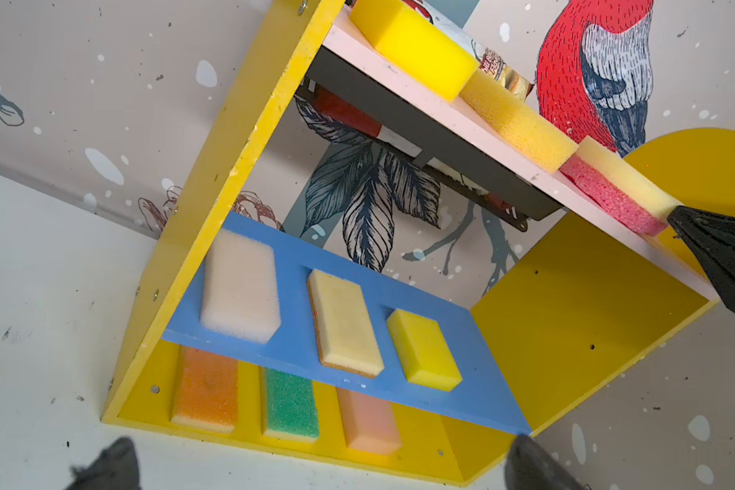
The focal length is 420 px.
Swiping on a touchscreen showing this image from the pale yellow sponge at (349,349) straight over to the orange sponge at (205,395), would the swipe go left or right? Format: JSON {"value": "left"}
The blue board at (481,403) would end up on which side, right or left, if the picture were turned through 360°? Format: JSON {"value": "right"}
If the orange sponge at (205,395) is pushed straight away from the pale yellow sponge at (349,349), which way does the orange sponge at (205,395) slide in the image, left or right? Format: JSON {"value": "left"}
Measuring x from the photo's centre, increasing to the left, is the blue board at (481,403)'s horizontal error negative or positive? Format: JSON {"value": "negative"}
